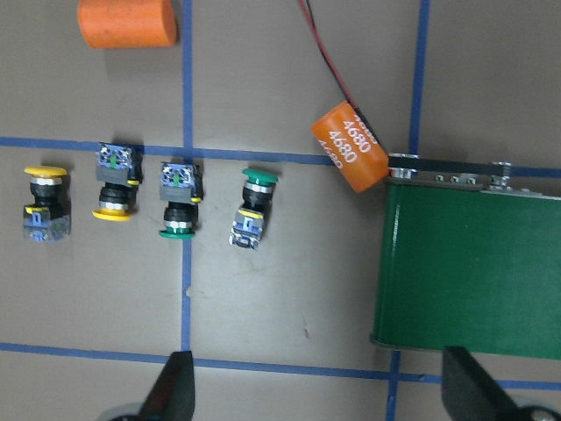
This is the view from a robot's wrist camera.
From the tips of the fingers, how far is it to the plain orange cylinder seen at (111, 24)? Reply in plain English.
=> Distance is 36.2 centimetres.
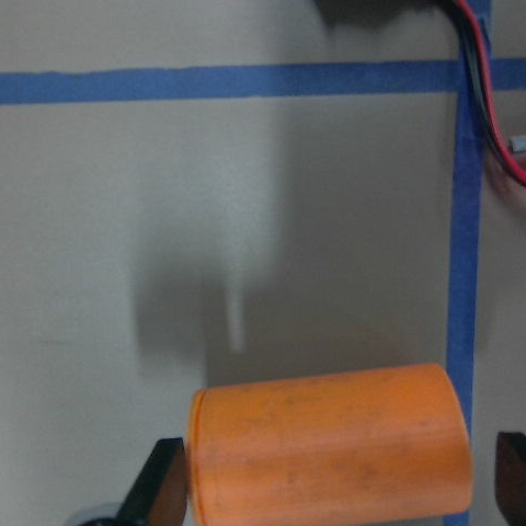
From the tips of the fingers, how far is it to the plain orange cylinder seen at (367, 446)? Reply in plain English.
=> Distance is 2.0 centimetres.
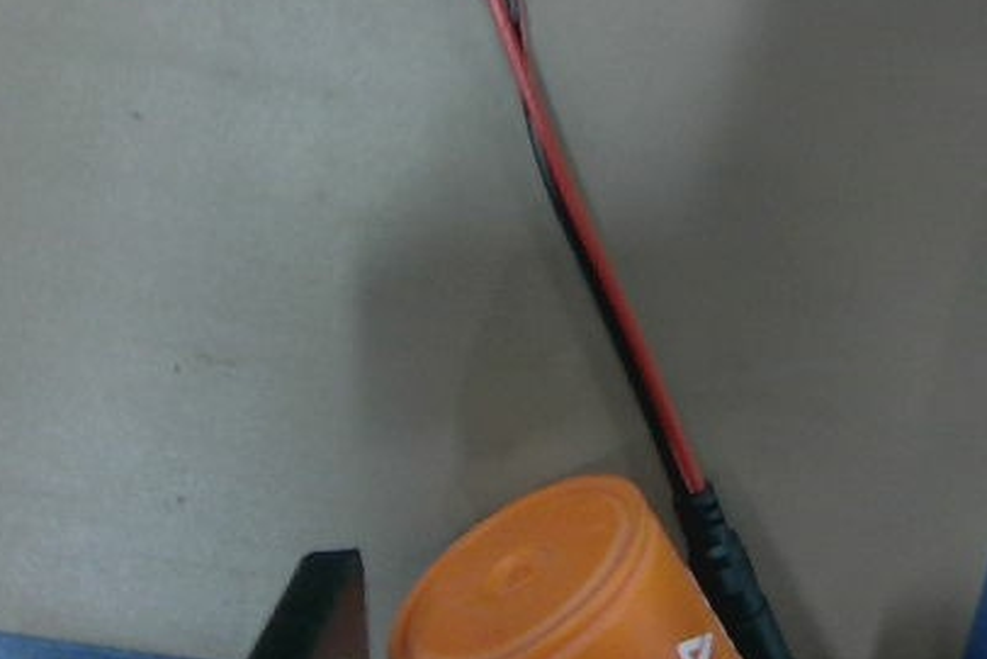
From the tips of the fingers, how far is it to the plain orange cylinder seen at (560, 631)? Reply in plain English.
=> Distance is 2.1 centimetres.
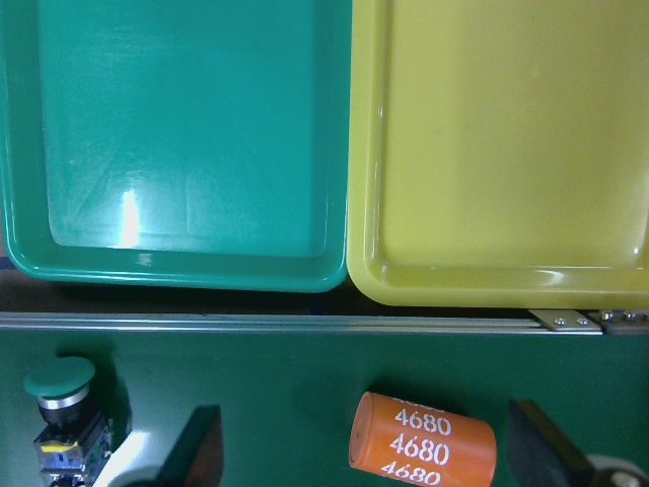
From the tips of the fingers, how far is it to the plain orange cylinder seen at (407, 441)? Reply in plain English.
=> Distance is 14.2 centimetres.
